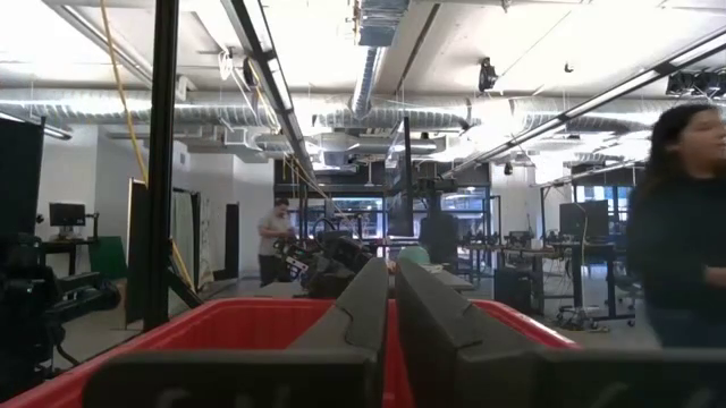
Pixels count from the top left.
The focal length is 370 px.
Let me check the distance from the point at 471,71 to the point at 152,202. (Unit: cm) A rough figure will do. Say it as you would aloud.

Three hundred eighty-five centimetres

Let me check the distance from the point at 64,173 to the point at 348,170. (Unit: cm) A rough figure will do. Say it as you would aloud.

Three hundred fifty-four centimetres

Let me check the distance from the point at 471,158 to the point at 459,207. (Unit: cm) A rough figure will do. Say it as you would aloud.

Seventy-one centimetres

I'd like the distance from the camera to the point at 459,207. (Unit: cm) A rough figure will do. Say it as you would aloud.

Five hundred thirteen centimetres

